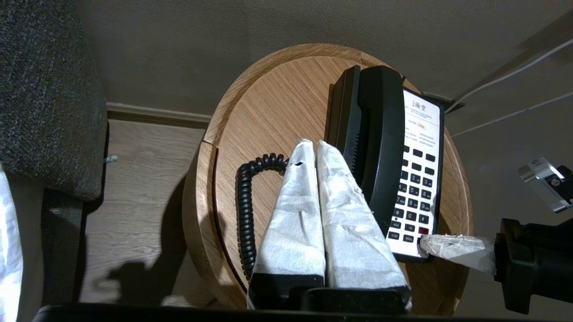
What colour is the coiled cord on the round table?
Black
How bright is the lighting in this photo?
Fairly dim, with shadows
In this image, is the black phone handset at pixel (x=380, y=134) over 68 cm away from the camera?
No.
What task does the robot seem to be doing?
Using a desk telephone
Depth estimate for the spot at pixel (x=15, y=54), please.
23.5 cm.
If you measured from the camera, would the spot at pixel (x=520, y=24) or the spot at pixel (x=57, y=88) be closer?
The spot at pixel (x=57, y=88).
